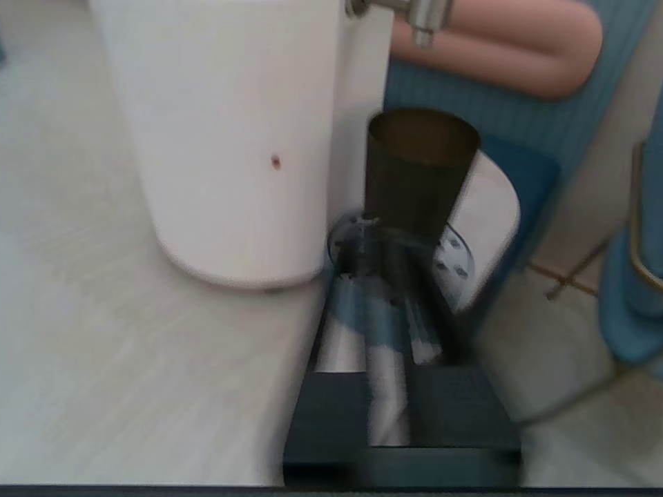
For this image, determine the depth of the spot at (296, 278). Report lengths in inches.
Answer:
Close to 15 inches.
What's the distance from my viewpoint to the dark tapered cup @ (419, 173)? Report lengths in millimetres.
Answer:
It's roughly 276 millimetres from the lens.
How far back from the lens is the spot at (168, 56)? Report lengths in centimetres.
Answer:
Close to 26 centimetres.
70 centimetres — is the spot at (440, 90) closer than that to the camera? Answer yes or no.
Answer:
no
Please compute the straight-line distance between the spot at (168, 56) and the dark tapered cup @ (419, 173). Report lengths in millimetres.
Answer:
About 163 millimetres, straight-line.
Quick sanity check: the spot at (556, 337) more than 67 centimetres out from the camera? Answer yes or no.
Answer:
yes
